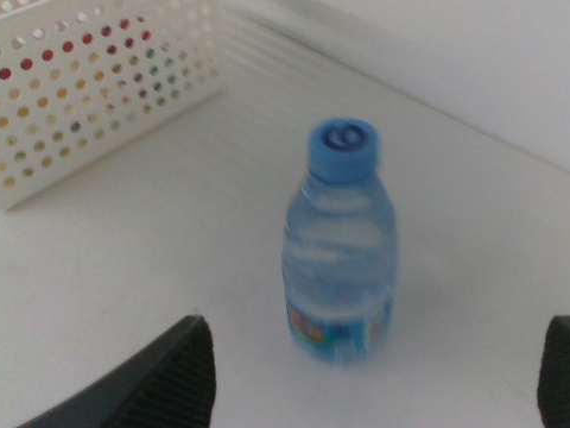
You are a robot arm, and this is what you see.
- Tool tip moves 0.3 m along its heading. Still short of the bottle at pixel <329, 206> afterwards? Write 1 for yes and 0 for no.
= 0
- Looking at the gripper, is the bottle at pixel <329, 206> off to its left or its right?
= left
